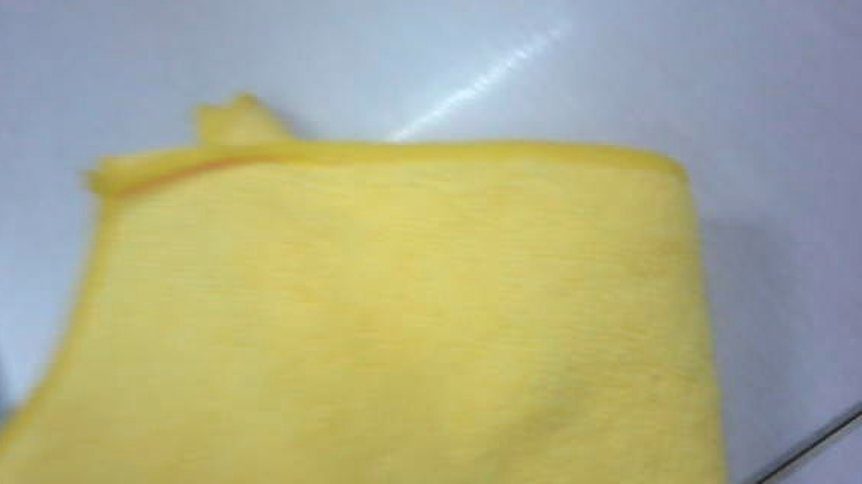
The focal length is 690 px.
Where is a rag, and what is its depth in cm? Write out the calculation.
Pixel: (387, 409)
Edges: (41, 381), (716, 381)
Size in the image = 716 − 41 = 675 px
True size ≈ 16.9 cm
Depth = focal length × true size ÷ size in the image = 690 × 16.9 ÷ 675 = 17.3 cm
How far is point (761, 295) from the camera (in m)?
0.157
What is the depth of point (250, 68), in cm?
21.1
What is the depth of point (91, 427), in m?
0.177
